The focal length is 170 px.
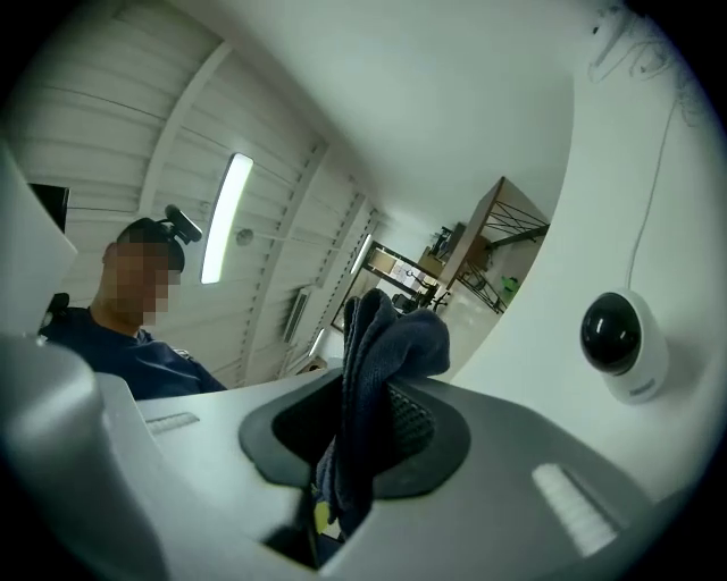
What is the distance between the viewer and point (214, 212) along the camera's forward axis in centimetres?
103.3

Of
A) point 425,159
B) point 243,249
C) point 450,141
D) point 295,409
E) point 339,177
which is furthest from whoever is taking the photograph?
point 339,177

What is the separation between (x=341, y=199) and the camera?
3.10m

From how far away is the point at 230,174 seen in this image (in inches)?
38.10

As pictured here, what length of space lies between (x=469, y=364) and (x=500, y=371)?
11.9 cm

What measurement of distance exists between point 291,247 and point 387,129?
2114 mm

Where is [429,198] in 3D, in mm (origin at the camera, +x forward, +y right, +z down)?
(2114, 936, -1197)

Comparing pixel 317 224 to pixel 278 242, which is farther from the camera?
pixel 317 224

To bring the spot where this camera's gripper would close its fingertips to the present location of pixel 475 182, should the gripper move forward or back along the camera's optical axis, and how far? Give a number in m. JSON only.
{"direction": "forward", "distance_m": 1.128}

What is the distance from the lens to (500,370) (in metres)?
0.27

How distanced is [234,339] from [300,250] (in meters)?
1.92

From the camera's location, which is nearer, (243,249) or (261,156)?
(261,156)

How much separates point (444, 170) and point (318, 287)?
331.8 centimetres

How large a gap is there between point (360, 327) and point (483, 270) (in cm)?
294.1

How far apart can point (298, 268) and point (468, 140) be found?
9.955 feet

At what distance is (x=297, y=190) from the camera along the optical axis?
6.804 feet

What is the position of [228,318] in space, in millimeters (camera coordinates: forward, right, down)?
(2137, -1948, 487)

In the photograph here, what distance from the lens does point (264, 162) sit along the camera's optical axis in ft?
4.79

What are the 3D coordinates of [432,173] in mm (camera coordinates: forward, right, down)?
(1510, 727, -1156)

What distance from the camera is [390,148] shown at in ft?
4.70

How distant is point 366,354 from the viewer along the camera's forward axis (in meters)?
0.09

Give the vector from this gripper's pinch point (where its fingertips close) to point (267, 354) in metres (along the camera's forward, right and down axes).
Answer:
(3.324, -2.106, 1.510)

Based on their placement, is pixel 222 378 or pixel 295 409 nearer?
pixel 295 409

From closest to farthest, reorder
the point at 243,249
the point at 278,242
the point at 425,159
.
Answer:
the point at 425,159 → the point at 243,249 → the point at 278,242

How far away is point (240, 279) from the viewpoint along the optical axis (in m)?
2.05

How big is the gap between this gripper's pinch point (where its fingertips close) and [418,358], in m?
0.04

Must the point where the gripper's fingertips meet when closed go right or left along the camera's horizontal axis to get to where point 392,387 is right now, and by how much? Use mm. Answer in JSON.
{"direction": "right", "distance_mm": 23}
